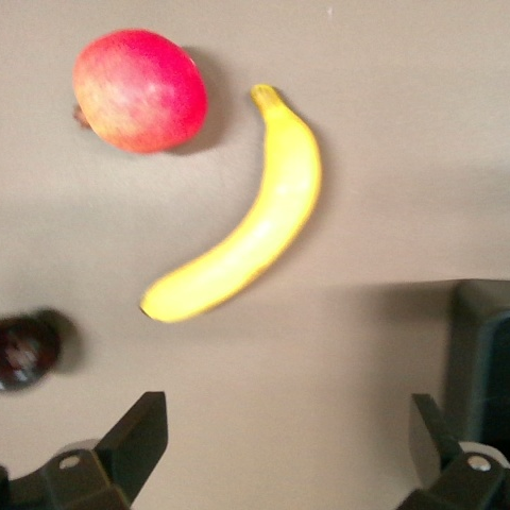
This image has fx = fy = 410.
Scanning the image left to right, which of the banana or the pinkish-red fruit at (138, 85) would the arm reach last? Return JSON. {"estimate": "the banana"}
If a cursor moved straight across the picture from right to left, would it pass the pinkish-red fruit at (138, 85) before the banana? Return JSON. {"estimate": "no"}
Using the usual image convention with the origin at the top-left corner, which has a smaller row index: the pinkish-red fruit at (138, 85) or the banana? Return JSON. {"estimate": "the pinkish-red fruit"}
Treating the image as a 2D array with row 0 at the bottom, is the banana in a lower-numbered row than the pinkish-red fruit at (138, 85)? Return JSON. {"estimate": "yes"}
